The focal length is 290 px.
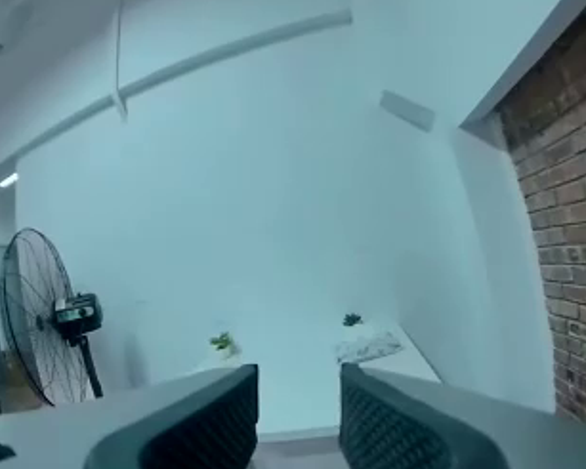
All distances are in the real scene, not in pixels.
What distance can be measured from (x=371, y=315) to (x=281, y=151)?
733 mm

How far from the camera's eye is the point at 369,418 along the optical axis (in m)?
0.085

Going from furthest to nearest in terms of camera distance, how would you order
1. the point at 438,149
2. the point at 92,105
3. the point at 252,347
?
the point at 92,105
the point at 252,347
the point at 438,149

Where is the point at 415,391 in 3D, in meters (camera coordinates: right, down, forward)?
(0.039, 0.051, 0.082)

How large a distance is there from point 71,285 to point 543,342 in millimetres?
2069

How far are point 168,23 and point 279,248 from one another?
50.34 inches

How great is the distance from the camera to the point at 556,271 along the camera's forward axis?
688mm

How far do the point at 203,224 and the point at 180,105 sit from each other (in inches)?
22.87

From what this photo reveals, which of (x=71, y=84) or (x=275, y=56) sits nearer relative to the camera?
(x=275, y=56)

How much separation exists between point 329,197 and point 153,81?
1.042 metres

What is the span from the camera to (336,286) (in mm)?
1067

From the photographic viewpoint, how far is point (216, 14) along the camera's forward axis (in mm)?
1169

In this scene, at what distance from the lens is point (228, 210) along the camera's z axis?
3.808 ft

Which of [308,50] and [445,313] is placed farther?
[308,50]

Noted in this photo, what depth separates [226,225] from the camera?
115.8 cm

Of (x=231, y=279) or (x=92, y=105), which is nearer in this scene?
(x=231, y=279)

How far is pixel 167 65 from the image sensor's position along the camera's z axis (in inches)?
47.08

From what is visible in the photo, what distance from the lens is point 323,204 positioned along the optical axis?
3.596ft

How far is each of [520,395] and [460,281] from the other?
473mm

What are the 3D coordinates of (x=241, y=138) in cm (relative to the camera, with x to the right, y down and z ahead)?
(-22.0, -40.6, 117.2)

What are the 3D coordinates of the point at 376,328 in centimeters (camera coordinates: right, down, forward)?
(31.2, 35.6, 102.9)

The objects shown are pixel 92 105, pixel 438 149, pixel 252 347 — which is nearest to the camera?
pixel 438 149

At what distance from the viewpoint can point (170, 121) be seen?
4.059ft
